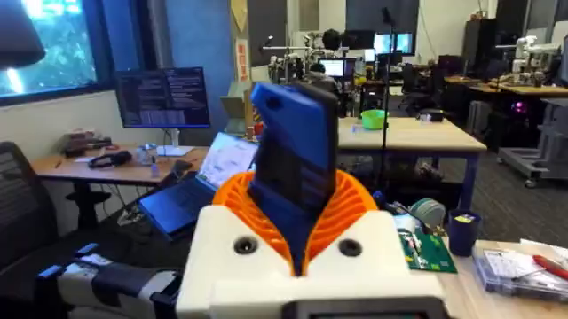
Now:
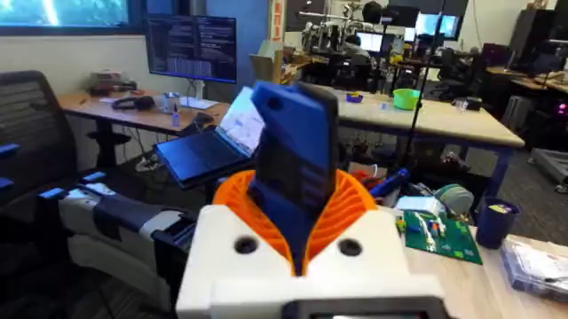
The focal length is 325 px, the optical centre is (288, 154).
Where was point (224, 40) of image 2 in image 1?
[194, 88]
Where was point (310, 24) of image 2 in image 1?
[274, 58]
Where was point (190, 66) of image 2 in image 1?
[163, 117]
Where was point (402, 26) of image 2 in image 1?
[361, 48]
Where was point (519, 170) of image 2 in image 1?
[490, 171]
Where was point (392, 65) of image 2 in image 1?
[358, 86]
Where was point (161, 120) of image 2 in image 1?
[140, 172]
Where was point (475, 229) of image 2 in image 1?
[447, 240]
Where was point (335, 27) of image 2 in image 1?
[298, 59]
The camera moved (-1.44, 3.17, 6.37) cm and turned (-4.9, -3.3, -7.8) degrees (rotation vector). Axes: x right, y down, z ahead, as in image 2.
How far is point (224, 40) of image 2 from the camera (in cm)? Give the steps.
Same point in image 1: (194, 88)
Lens distortion: small
Without the rotation = (194, 88) rotated by (4.9, 3.3, 7.8) degrees = (224, 49)
Disparity in y = 49 − 40 = 9 px, too small to triangulate
Depth ≈ 184.8 cm
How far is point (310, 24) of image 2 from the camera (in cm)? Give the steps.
Same point in image 1: (274, 58)
Lens distortion: small
Without the rotation = (274, 58) rotated by (4.9, 3.3, 7.8) degrees = (308, 27)
Disparity in y = 27 − 24 = 3 px, too small to triangulate
Depth ≈ 550.6 cm
